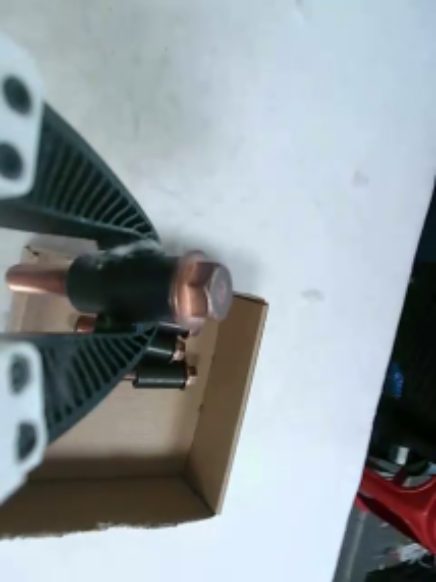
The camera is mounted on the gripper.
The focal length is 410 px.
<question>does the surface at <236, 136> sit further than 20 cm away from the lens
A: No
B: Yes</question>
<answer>B</answer>
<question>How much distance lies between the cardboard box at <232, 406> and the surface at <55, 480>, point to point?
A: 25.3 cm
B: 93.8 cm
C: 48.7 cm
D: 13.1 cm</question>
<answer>D</answer>
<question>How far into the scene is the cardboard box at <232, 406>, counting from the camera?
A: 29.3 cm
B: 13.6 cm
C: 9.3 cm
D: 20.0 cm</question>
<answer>A</answer>
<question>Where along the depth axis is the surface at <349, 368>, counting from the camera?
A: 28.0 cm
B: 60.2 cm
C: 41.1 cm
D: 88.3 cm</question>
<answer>C</answer>
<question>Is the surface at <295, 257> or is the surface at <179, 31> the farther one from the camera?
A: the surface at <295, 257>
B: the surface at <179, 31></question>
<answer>A</answer>
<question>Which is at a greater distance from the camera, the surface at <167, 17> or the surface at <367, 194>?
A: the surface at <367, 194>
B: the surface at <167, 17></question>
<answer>A</answer>
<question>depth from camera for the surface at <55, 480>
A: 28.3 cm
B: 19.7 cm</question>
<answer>A</answer>
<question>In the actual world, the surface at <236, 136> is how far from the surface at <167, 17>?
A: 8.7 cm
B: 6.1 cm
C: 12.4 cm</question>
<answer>A</answer>
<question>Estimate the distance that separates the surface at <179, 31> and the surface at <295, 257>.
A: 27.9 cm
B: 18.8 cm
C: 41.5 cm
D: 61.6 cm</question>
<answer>B</answer>
